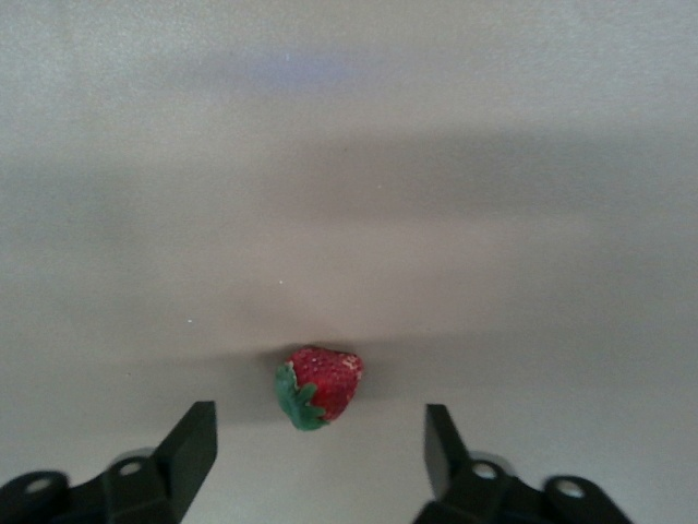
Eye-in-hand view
Query: Planning a pinch grasp on the strawberry: how wide is it?
Result: 0.031 m wide.
Query: distance from camera to the strawberry?
Result: About 0.166 m from the camera.
